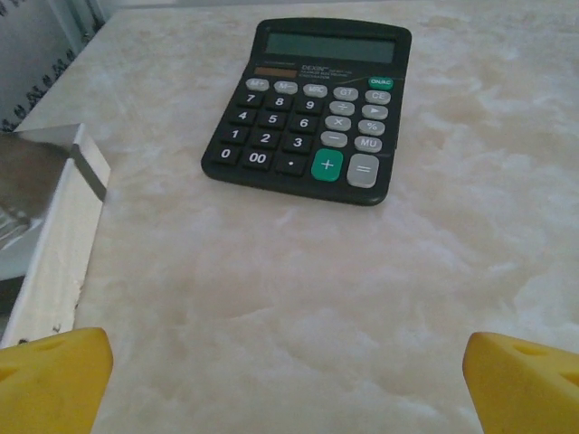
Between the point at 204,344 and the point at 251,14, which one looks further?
the point at 251,14

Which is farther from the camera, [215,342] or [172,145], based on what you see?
[172,145]

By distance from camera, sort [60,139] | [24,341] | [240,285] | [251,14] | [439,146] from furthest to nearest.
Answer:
[251,14] → [439,146] → [60,139] → [240,285] → [24,341]

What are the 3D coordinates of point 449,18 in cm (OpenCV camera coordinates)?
(16.7, -20.3, 35.4)

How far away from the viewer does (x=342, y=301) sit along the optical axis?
0.579 feet

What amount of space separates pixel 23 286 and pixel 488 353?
0.171m

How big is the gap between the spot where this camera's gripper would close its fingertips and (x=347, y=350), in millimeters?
78

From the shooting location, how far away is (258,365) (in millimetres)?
160

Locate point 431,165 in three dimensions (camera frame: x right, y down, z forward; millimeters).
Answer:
(96, -35, 230)

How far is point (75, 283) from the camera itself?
0.183 metres

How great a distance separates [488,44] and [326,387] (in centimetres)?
33.0

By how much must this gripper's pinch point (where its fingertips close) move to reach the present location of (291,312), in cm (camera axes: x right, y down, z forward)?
(0.3, 1.1, 8.1)

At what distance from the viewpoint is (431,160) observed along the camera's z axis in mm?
233

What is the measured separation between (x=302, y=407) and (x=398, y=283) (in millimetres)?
76

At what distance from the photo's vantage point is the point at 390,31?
0.256m

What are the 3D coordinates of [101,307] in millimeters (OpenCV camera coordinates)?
(-94, 45, 182)

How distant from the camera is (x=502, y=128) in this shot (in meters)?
0.248

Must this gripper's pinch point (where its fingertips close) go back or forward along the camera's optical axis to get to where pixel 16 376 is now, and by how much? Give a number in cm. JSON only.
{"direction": "back", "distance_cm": 2.6}

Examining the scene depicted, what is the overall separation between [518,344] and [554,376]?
15 mm

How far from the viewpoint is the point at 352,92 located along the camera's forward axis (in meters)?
0.241

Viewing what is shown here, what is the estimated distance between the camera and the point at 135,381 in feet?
0.521

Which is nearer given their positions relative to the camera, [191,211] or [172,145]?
[191,211]

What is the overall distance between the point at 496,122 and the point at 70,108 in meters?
0.338

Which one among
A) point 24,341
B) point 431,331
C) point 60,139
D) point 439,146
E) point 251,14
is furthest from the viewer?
point 251,14

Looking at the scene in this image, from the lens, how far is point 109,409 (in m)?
0.152

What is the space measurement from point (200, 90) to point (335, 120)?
13.4 cm

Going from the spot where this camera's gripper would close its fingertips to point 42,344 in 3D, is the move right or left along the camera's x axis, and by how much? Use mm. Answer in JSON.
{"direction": "left", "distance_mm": 57}
